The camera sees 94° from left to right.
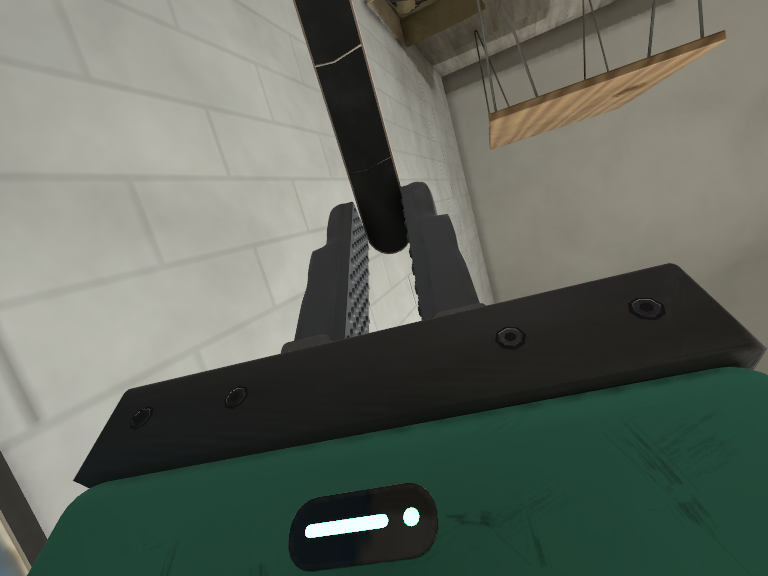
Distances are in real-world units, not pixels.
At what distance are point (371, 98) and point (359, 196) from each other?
36 millimetres

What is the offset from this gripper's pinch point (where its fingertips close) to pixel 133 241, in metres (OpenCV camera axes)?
(-0.190, -0.005, 0.124)

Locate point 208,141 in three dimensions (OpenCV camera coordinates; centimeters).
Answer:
(-17.4, -14.5, 35.9)

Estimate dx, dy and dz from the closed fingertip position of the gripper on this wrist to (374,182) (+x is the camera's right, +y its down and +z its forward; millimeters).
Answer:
(-4, -12, -4)

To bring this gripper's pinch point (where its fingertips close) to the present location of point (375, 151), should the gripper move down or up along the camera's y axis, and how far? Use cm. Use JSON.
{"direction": "up", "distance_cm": 2.3}

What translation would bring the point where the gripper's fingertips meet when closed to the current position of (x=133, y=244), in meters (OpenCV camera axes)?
(-0.189, -0.002, 0.124)

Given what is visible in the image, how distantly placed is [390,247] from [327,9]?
8.8cm

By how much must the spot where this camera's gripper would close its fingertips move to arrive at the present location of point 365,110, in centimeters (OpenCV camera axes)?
(-0.7, -3.6, -1.3)

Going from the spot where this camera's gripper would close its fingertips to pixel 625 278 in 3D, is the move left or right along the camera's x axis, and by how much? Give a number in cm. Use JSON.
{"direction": "right", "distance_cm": 4.1}

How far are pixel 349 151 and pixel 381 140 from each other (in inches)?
0.52

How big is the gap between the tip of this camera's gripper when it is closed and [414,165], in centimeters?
94.1

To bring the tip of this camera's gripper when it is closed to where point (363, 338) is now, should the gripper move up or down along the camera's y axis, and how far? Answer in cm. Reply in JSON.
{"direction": "down", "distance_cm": 4.0}

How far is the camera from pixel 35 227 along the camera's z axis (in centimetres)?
22.2

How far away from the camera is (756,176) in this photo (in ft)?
4.83

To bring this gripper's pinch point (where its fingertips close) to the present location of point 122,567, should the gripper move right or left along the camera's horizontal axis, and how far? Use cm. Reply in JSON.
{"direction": "left", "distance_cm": 3.6}

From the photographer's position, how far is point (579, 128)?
1.64 metres

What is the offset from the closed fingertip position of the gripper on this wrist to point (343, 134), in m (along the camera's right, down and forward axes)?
(-0.015, -0.029, -0.010)

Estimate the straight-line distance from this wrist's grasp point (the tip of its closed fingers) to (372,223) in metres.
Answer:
0.006

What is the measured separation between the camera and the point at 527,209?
5.915 feet

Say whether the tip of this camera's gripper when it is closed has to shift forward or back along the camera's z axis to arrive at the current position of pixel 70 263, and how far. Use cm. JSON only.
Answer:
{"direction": "forward", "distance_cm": 8.5}
